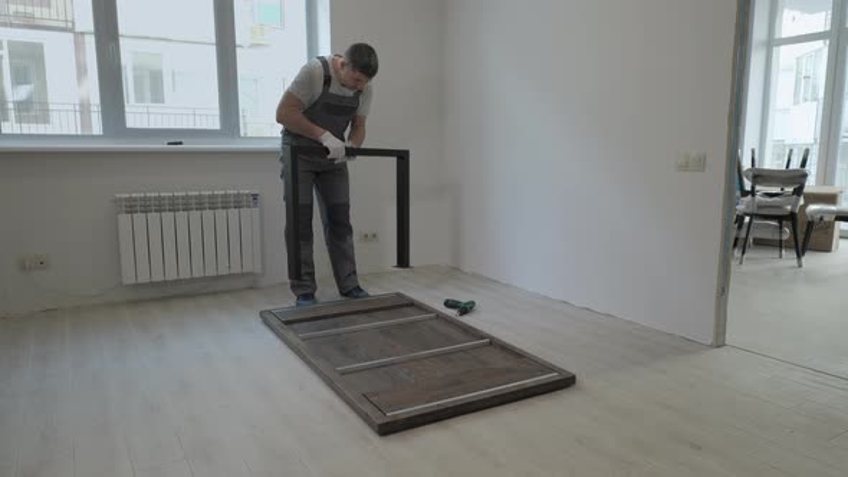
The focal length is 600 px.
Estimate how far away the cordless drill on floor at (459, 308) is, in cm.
327.1
